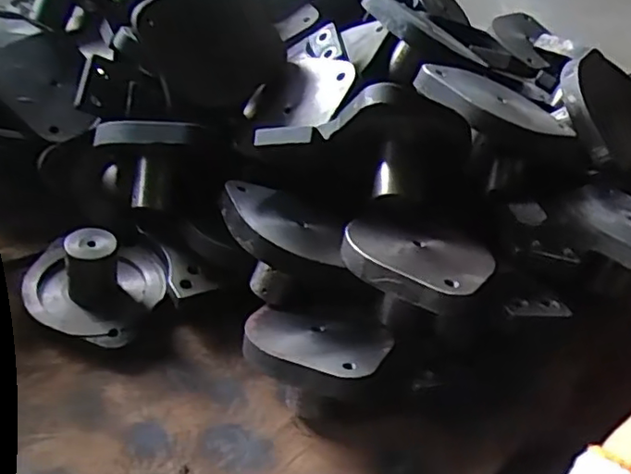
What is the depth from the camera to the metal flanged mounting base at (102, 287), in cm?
65.3
